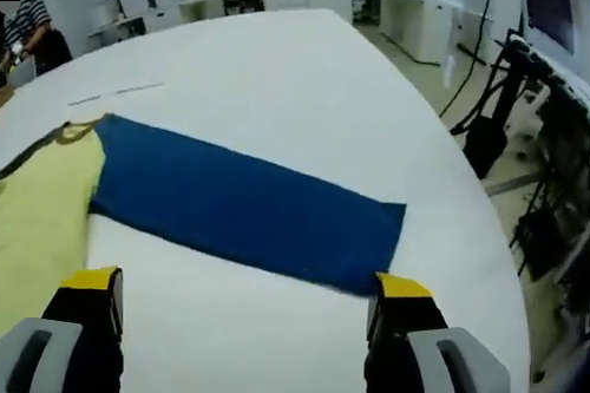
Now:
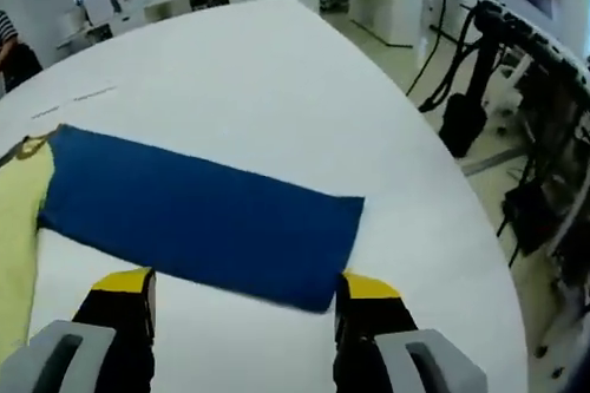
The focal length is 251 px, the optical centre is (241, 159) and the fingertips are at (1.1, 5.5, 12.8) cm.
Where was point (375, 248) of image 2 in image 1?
[410, 253]
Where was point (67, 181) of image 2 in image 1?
[120, 169]
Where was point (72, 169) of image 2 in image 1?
[125, 158]
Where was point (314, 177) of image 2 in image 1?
[353, 180]
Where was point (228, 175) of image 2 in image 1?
[279, 174]
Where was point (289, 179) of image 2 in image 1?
[336, 182]
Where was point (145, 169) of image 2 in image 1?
[199, 163]
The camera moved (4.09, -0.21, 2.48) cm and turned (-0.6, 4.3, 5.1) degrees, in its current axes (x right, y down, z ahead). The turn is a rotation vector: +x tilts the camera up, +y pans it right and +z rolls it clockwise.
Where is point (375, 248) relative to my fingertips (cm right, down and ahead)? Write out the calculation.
In image 1: (410, 253)
Lens distortion: too large to triangulate
Depth by eye ≈ 14.5 cm
Right of the camera ≈ 9.1 cm
Down from the camera ≈ 6.1 cm
Offset = (right, down, depth) − fingertips = (9.1, 6.1, 14.5) − (1.1, 5.5, 12.8) = (8.0, 0.6, 1.7) cm
Would the fingertips close on that exact spot? no
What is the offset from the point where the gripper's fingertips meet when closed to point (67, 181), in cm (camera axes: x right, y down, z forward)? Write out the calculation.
In image 1: (120, 169)
Lens distortion: too large to triangulate
Depth by eye ≈ 24.9 cm
Right of the camera ≈ -20.8 cm
Down from the camera ≈ 2.6 cm
Offset = (right, down, depth) − fingertips = (-20.8, 2.6, 24.9) − (1.1, 5.5, 12.8) = (-21.9, -2.9, 12.1) cm
Would the fingertips close on that exact spot? no
